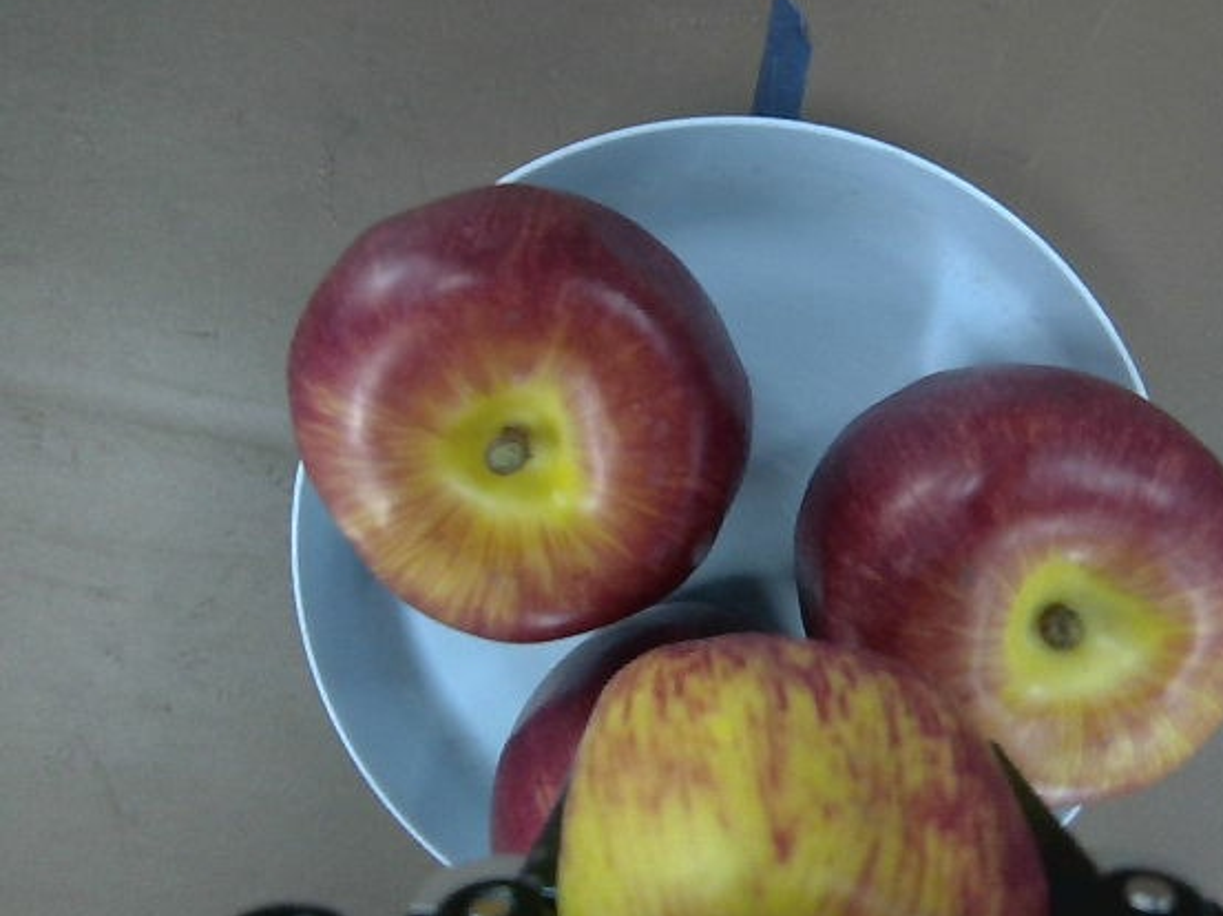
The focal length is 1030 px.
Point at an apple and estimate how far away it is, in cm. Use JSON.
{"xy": [523, 401], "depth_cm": 15.9}
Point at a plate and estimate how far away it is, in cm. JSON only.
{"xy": [856, 268], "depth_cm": 21.6}
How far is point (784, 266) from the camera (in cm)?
21.6
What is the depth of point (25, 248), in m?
0.23
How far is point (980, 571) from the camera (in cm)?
16.1
